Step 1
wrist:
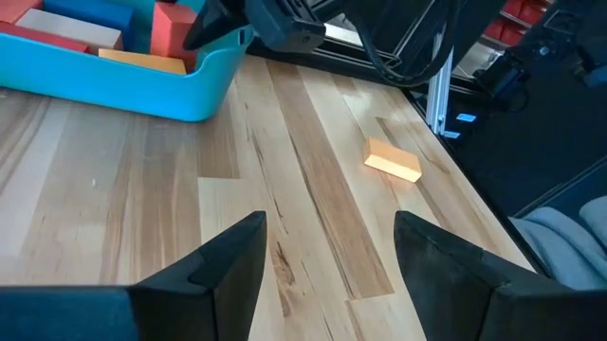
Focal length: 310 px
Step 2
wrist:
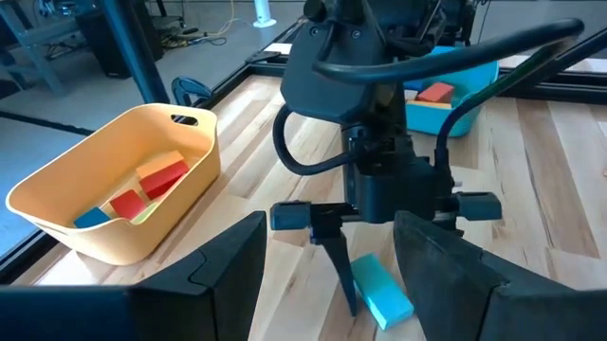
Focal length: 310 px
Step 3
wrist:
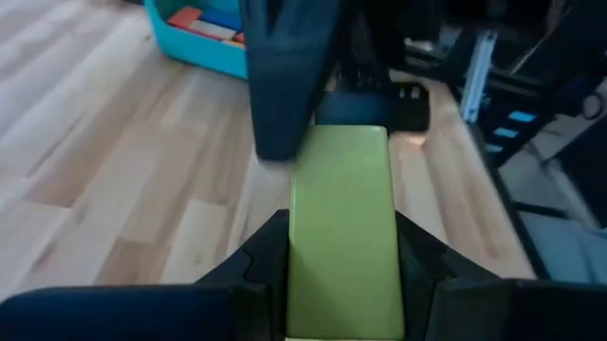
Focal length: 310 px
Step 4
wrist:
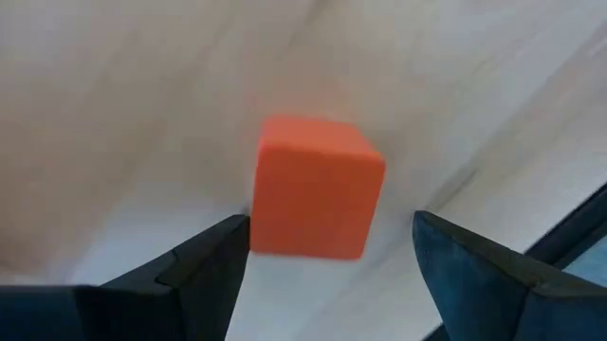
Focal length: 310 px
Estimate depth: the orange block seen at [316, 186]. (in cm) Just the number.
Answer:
7.3
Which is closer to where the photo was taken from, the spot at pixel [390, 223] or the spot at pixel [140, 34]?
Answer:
spot at pixel [140, 34]
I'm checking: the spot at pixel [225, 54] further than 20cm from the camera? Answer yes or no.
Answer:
No
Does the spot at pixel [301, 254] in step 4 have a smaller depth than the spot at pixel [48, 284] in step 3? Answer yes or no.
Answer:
Yes
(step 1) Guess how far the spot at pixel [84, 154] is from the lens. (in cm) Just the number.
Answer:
20.2
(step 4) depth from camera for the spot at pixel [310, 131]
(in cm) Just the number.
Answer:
8.1
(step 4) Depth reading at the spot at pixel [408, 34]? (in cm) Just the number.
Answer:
8.6
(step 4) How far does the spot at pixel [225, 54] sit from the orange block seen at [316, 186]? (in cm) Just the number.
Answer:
4.5
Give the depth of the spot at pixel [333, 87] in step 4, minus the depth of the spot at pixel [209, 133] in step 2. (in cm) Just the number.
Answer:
-30.9
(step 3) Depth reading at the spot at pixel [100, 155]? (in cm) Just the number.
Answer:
29.1
